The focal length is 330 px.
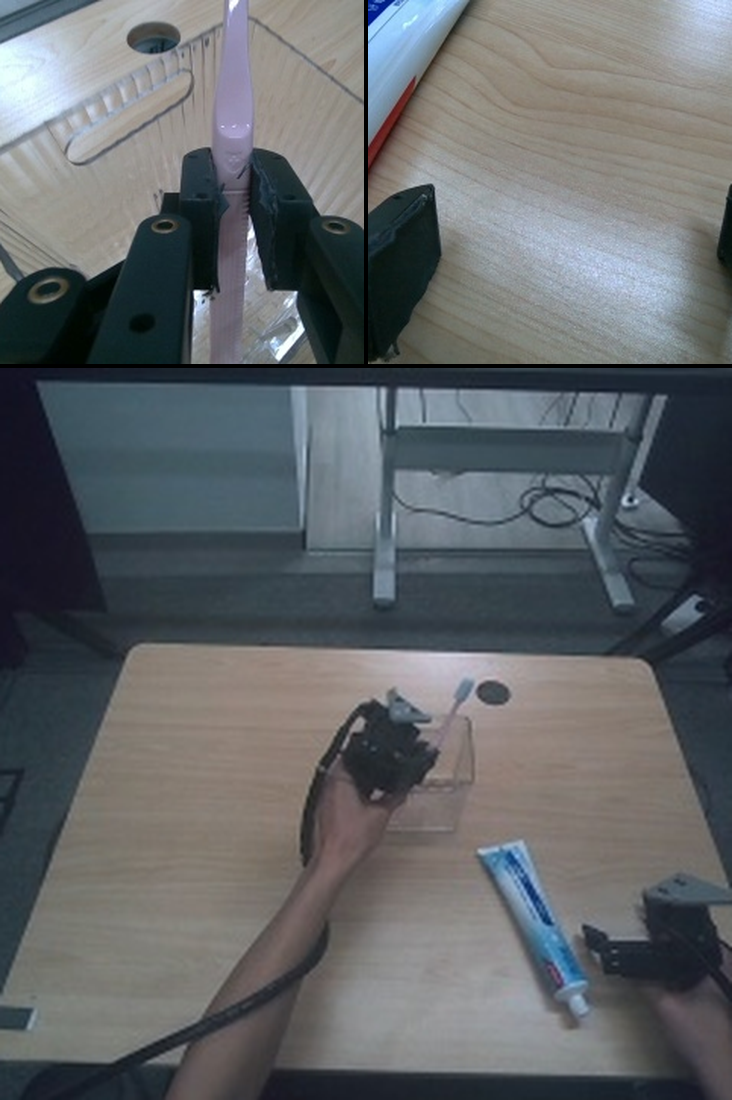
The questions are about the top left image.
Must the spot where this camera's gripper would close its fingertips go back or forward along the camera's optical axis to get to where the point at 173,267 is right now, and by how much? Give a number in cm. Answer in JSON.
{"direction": "back", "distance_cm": 4.7}

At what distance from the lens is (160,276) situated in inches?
2.42

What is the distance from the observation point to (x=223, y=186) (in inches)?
3.81

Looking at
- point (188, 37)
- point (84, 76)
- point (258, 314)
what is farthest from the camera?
point (188, 37)

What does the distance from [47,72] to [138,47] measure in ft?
0.29

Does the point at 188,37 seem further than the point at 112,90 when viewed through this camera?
Yes

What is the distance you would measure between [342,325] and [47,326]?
0.05 meters

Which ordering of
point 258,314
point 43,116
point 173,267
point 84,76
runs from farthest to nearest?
1. point 84,76
2. point 43,116
3. point 258,314
4. point 173,267

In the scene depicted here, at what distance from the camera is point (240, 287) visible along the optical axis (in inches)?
4.16

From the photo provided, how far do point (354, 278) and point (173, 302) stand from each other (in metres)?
0.03

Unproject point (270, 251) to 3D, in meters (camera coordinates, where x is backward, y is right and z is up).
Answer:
(-0.081, 0.022, -0.017)

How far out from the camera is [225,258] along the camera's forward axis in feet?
0.34

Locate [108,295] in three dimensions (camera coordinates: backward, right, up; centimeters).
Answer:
(-7.1, -1.5, -2.4)

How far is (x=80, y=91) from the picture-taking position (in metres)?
0.27

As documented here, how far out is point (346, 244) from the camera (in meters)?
0.07

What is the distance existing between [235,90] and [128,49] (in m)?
0.23

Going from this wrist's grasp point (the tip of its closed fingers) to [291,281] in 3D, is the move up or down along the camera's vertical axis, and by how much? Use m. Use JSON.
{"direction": "down", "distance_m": 0.024}

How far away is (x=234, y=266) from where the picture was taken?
0.10 metres

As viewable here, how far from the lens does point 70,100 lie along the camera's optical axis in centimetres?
26.5

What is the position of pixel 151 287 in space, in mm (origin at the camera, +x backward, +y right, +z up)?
(-59, -5, -19)

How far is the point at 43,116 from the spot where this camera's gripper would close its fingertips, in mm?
199

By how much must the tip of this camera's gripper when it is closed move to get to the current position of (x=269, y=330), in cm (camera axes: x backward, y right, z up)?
(-5.7, 2.6, -7.5)

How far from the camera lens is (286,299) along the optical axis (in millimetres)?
174

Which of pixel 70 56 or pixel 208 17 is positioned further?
pixel 208 17

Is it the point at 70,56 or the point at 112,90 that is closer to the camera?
the point at 112,90

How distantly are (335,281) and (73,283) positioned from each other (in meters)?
0.05

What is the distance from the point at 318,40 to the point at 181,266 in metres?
0.30
